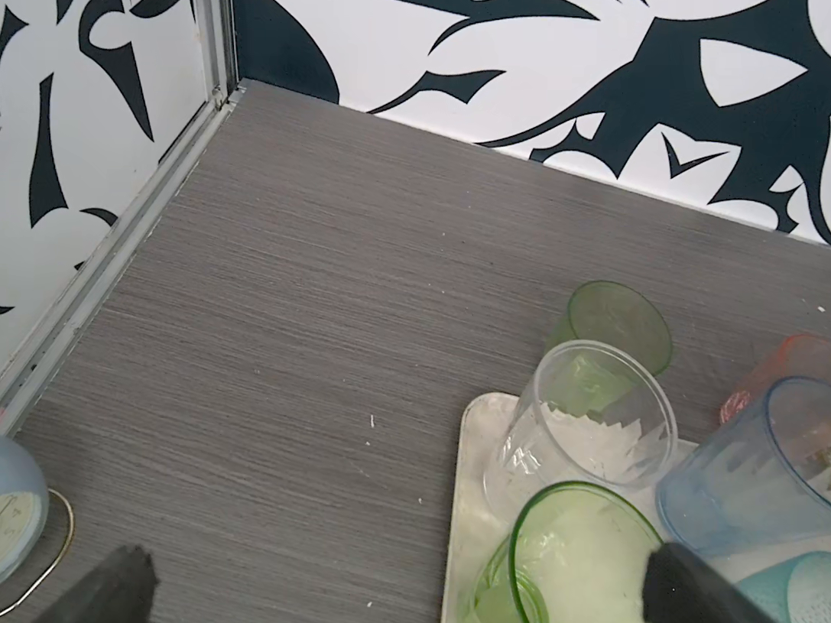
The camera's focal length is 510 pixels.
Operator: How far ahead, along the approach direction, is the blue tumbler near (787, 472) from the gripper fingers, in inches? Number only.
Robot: 5.7
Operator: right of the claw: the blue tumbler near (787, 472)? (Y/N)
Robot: Y
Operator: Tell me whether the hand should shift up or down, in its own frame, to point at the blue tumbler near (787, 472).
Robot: down
